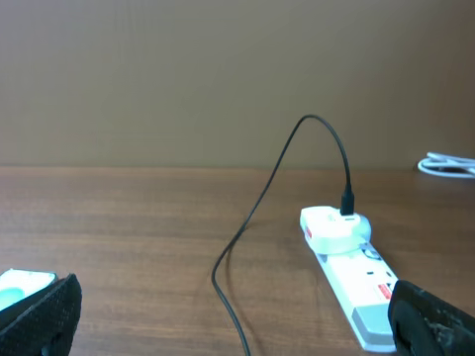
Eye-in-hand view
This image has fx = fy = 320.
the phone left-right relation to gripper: left
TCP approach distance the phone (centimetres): 20
